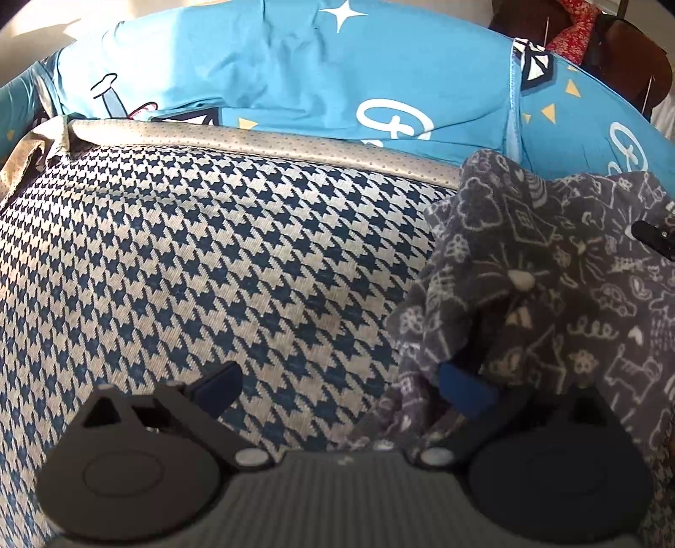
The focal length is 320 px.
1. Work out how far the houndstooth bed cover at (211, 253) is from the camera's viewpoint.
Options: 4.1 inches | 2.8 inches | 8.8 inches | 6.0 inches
8.8 inches
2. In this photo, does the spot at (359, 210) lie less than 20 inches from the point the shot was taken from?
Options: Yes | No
Yes
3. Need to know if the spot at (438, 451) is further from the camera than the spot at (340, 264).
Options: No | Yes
No
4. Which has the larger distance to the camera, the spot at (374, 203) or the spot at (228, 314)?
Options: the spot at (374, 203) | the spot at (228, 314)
the spot at (374, 203)
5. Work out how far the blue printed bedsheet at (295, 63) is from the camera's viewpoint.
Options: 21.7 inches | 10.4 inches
10.4 inches
